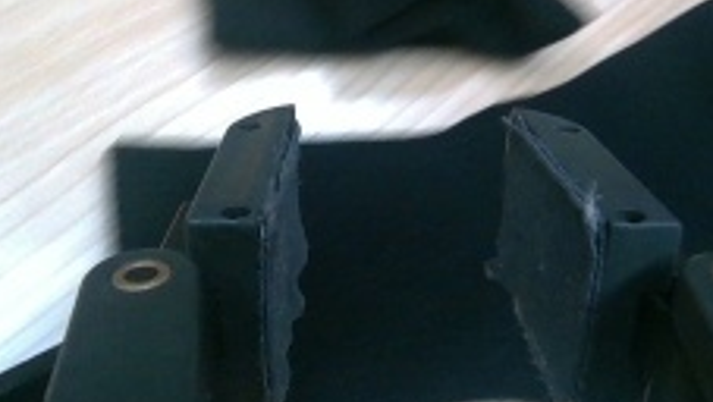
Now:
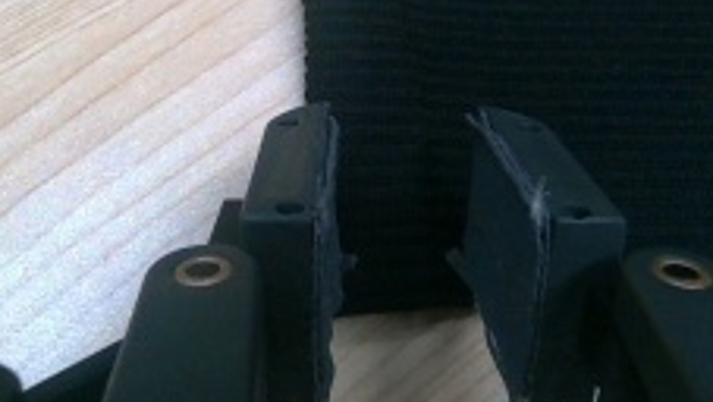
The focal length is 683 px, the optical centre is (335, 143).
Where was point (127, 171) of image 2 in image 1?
out of view
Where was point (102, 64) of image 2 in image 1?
out of view
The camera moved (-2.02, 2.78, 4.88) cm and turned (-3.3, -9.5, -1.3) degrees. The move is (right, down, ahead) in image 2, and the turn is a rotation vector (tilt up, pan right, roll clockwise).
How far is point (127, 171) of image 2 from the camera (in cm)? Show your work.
Same point in image 1: out of view, so can't triangulate
Depth ≈ 11.8 cm
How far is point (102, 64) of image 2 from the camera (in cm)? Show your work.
Same point in image 1: out of view, so can't triangulate
Depth ≈ 12.8 cm
